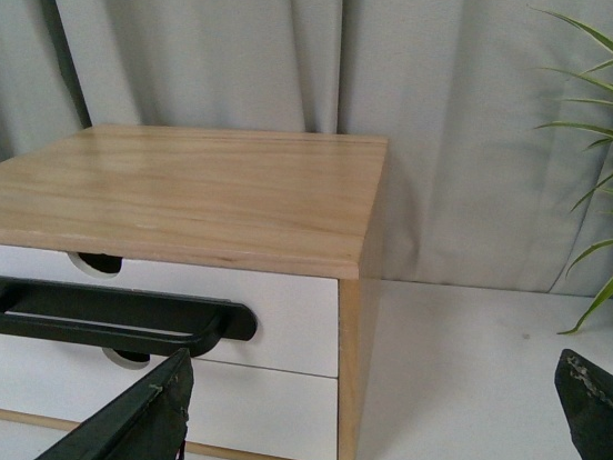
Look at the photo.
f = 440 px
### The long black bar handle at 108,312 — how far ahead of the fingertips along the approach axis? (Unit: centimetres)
16.0 centimetres along the approach axis.

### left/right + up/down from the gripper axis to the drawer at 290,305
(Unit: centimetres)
The gripper should go 3.2 centimetres left and 9.2 centimetres down.

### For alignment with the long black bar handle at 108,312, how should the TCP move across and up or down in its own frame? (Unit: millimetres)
Move 156 millimetres left and 107 millimetres down.

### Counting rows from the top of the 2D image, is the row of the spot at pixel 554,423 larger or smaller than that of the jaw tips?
The row number is larger for the spot at pixel 554,423.

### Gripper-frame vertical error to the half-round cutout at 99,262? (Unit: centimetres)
You'd move 8.3 centimetres down.

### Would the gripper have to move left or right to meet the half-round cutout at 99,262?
I'd say left.

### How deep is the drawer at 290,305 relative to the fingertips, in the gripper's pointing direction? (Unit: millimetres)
The drawer at 290,305 is 147 millimetres ahead.

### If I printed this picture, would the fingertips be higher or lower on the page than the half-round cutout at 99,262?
In the picture, the fingertips appear lower than the half-round cutout at 99,262.

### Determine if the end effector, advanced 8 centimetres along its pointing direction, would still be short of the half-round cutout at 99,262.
yes

